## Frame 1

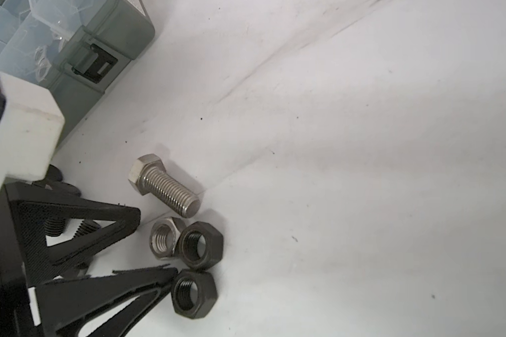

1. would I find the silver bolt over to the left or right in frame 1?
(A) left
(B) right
A
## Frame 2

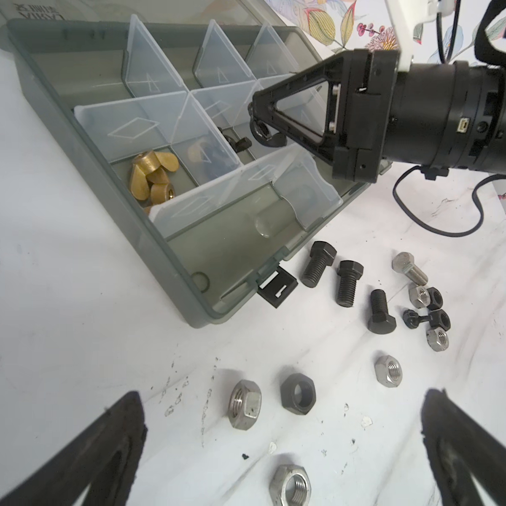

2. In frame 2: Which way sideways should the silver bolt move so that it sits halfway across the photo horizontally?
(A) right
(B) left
B
